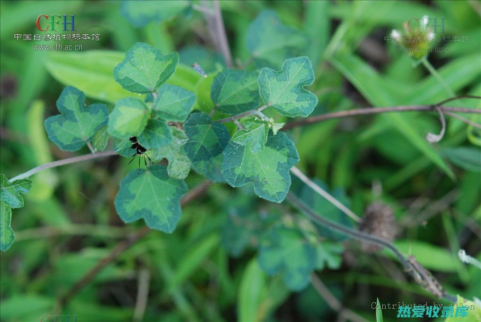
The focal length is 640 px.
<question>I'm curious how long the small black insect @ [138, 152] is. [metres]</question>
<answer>0.013 metres</answer>
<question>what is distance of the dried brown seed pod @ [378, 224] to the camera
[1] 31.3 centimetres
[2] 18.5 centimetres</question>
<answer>1</answer>
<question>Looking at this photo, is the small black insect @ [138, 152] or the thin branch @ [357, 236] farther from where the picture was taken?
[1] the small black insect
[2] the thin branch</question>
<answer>2</answer>
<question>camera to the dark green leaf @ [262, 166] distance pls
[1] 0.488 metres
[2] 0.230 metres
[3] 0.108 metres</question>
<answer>2</answer>
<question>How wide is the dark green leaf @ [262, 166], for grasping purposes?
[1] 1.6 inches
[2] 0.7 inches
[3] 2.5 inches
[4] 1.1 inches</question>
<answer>4</answer>
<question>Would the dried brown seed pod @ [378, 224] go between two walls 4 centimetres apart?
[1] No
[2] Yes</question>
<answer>2</answer>
